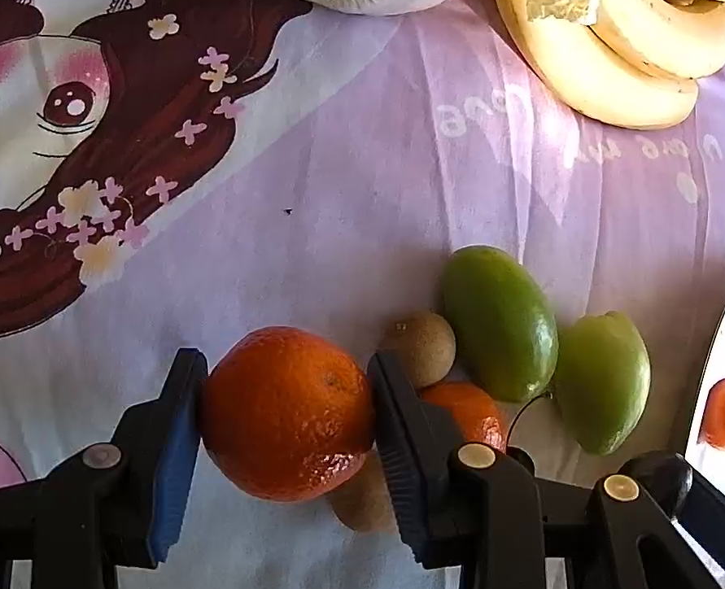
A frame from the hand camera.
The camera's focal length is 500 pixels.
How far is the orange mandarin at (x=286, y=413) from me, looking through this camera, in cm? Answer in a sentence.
The z-distance from the camera to the orange mandarin at (x=286, y=413) is 9.8 cm.
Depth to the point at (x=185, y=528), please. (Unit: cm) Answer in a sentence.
From the viewpoint of this photo, the point at (x=185, y=528) is 14.2 cm away.
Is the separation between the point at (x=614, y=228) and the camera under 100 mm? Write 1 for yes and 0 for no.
0
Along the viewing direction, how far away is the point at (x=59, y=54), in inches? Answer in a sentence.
The point at (x=59, y=54) appears at a camera distance of 5.9 in.
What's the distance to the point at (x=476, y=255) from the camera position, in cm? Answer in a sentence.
The point at (x=476, y=255) is at a depth of 16.4 cm.
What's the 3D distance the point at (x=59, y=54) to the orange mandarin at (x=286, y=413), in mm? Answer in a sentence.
The orange mandarin at (x=286, y=413) lies at a distance from the point at (x=59, y=54) of about 162 mm.
